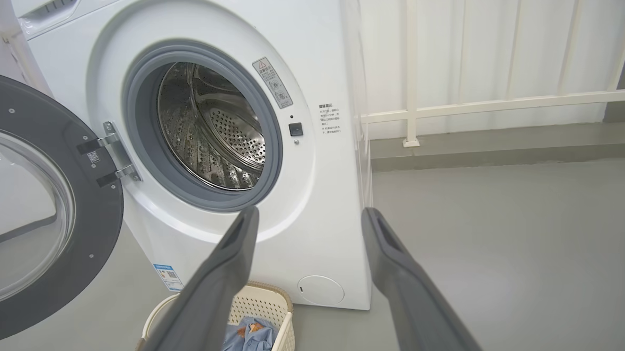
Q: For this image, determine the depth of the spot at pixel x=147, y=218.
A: 23.0 inches.
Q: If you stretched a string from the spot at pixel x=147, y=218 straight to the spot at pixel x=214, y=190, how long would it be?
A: 6.9 inches.
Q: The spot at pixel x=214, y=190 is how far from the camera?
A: 22.8 inches.
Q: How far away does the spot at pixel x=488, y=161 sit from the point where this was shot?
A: 42.6 inches.
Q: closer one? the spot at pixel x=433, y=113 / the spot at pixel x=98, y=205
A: The spot at pixel x=98, y=205.
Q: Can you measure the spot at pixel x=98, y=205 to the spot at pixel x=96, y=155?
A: 3.9 inches.
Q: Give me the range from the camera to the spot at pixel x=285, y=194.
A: 19.2 inches.
